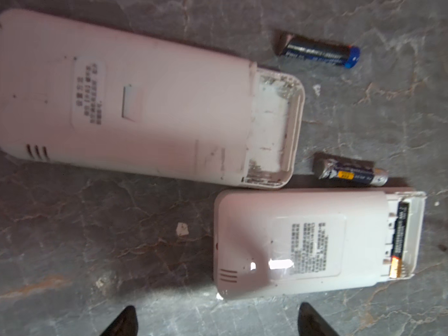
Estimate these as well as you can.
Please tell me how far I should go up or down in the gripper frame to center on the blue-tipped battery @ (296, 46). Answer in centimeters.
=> You'd move 9.9 cm up.
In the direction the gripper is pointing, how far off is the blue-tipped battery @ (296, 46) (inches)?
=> Roughly 2.5 in.
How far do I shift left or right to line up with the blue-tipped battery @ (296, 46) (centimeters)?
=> Something like 4.0 cm to the right.
